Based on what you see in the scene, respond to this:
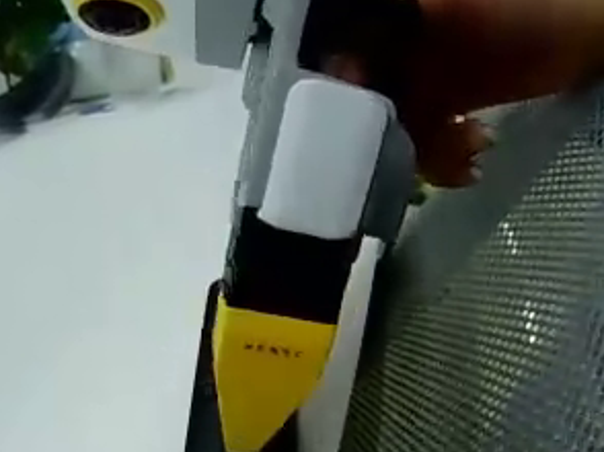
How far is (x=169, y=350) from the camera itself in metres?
0.174

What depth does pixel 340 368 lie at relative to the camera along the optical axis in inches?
6.73

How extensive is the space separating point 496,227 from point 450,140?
0.184 feet

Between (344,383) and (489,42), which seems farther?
(344,383)

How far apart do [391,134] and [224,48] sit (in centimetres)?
7.7

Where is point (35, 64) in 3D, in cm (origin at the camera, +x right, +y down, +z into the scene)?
(-35.7, -25.4, 50.8)

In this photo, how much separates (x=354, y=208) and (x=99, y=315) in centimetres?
15.6

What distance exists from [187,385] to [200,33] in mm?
131

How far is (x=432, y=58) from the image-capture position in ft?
0.377

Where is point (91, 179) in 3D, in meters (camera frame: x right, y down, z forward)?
(-0.167, -0.044, 0.324)

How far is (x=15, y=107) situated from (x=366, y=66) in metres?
0.579

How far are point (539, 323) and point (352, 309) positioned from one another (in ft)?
0.318

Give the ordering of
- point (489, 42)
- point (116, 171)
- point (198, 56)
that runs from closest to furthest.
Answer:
point (489, 42) < point (198, 56) < point (116, 171)

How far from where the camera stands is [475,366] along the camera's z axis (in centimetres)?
13.8

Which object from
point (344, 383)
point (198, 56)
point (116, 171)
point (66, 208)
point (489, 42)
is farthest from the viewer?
point (116, 171)

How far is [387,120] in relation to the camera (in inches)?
3.26

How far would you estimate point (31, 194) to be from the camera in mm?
305

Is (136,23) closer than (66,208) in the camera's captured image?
Yes

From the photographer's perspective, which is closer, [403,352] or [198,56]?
[198,56]

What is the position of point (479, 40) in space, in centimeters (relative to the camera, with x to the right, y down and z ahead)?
(5.0, -5.5, 10.8)

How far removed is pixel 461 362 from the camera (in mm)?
145

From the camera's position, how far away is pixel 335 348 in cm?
18.1

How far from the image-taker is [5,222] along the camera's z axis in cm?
26.6
